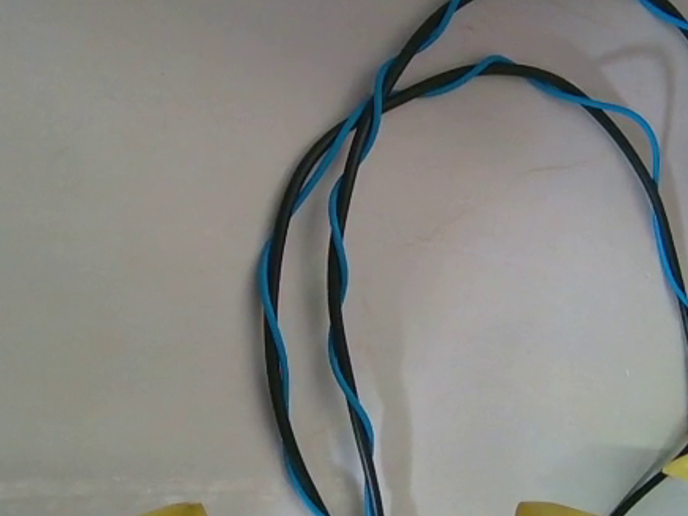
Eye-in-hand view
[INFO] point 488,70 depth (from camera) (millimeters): 171
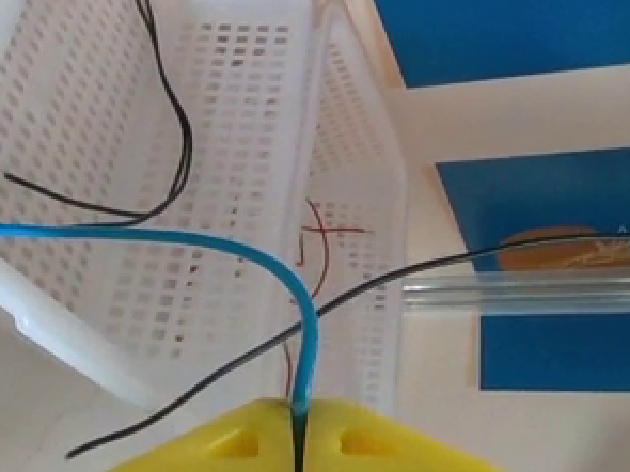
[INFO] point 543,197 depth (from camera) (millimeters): 917
